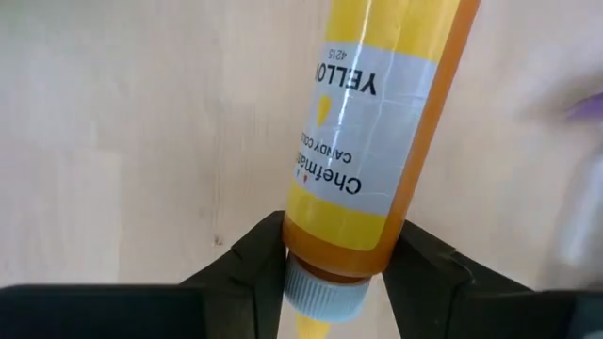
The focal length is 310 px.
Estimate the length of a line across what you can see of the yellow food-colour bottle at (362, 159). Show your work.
Physical span ≈ 3.1 cm
Opposite edges: (301, 139), (417, 178)
Apparent span = √((417 - 301)² + (178 - 139)²) = 122 px
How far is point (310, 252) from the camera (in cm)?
7.8
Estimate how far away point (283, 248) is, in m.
0.084
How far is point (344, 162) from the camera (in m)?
0.071
